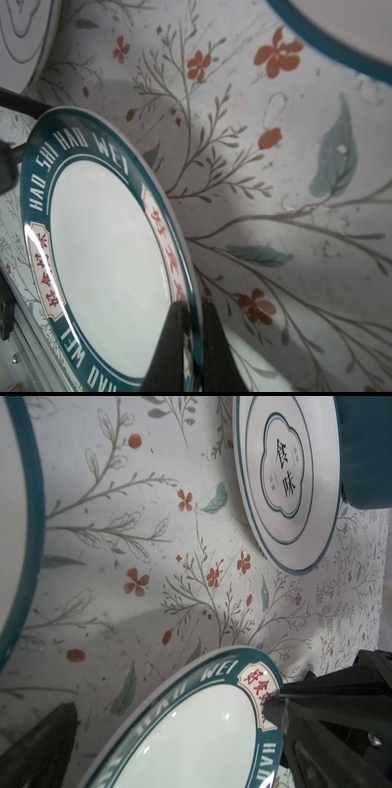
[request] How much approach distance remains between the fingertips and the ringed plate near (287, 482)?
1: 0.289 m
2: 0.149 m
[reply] 2: 0.149 m
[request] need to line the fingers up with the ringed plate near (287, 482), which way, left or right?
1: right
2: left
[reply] 1: right
